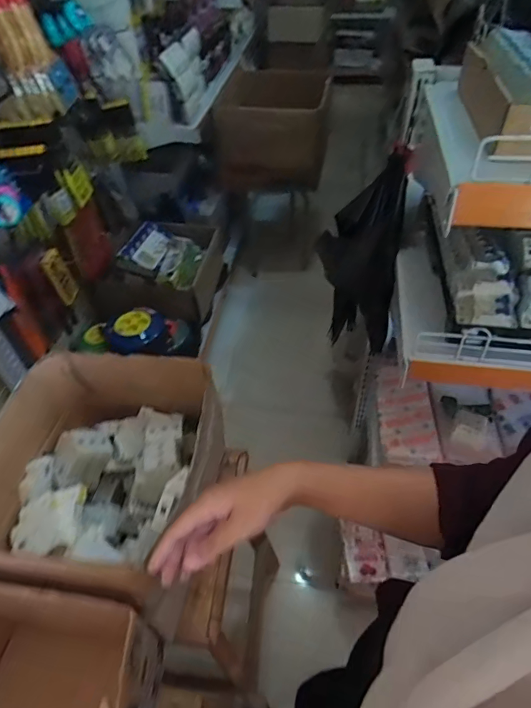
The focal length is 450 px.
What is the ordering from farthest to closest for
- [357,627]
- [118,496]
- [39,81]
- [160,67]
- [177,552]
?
[160,67]
[357,627]
[39,81]
[118,496]
[177,552]

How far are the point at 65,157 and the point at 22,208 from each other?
0.31 meters

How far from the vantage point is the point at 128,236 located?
1756 mm

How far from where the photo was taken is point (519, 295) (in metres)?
0.59

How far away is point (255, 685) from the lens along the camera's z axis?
47.44 inches

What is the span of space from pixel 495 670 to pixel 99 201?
1.68 metres

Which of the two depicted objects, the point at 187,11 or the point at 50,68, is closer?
the point at 50,68

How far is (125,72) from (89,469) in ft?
4.87

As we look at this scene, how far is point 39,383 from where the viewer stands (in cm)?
65.9

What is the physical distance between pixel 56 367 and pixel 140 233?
4.069 feet

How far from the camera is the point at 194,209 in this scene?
2126 millimetres

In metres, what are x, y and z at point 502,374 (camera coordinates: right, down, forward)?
(0.325, 0.029, 0.620)

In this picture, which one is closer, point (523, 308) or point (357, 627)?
point (523, 308)

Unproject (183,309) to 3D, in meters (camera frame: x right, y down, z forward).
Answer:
(-0.325, -0.178, 1.806)

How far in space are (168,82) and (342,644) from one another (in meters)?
1.97

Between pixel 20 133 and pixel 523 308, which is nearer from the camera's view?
pixel 523 308

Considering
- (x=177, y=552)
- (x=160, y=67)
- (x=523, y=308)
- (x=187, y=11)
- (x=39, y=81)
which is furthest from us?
(x=187, y=11)

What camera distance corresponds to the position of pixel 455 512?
0.42 meters

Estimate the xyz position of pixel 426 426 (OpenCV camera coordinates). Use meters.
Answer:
(0.317, 0.142, 0.894)

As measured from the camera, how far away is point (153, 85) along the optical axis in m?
1.67

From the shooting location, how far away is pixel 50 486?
0.67m

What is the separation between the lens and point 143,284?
1.74m

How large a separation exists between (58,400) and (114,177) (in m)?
1.28
